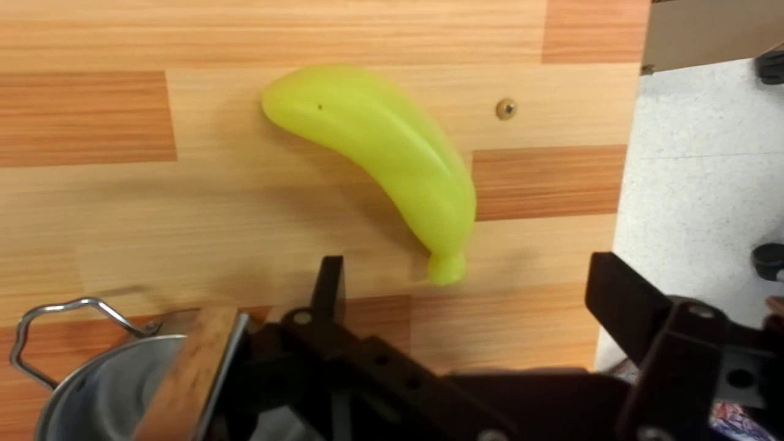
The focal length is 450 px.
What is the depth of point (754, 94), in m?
0.824
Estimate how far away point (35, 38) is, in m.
0.150
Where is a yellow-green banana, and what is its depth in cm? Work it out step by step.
Pixel: (380, 147)
Endpoints: (300, 69), (469, 237)
Size in pixels = √((469 − 300)² + (237 − 69)²) = 238 px
True size ≈ 8.5 cm
Depth = focal length × true size / size in pixels = 450 × 8.5 / 238 = 16.1 cm
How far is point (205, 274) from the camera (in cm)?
18.0
